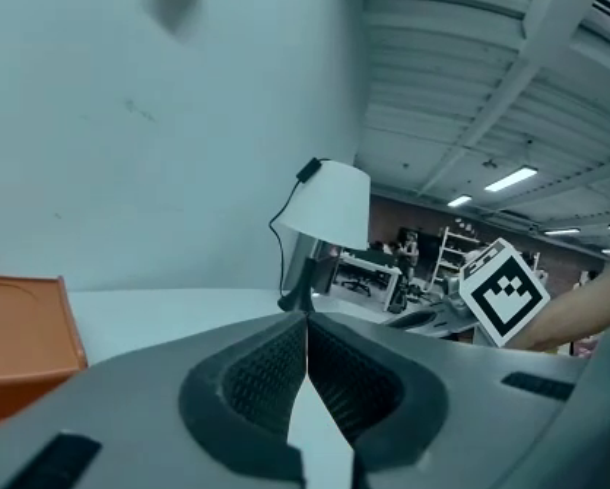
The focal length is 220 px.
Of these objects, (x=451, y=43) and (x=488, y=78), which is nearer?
(x=451, y=43)

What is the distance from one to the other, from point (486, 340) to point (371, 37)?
2229 mm

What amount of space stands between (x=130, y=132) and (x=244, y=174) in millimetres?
338

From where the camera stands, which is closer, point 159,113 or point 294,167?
point 159,113

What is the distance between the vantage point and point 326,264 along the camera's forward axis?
1602 mm

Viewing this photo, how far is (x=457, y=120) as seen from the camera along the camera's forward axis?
2.085 m

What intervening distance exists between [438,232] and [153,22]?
5124 millimetres

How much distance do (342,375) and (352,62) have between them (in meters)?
1.636

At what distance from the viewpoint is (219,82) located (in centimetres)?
37.7

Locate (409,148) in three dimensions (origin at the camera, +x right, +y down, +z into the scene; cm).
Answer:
(172.9, -152.8, 318.1)

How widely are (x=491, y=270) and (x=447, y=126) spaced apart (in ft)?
10.072

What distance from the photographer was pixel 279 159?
0.732 m

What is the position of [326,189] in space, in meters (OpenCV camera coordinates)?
(0.045, -0.115, 0.447)

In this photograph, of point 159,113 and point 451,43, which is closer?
point 159,113

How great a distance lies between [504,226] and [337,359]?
18.226 ft

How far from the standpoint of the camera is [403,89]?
1.917m

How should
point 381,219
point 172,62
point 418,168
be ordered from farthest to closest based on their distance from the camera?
point 381,219 → point 418,168 → point 172,62

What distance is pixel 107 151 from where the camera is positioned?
0.247 m

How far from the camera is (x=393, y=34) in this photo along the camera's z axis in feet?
4.081

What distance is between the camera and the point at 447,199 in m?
4.466

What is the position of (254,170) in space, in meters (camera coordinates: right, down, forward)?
(-0.151, -0.219, 0.621)

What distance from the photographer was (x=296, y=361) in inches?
4.18

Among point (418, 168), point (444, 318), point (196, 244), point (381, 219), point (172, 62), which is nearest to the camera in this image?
point (444, 318)
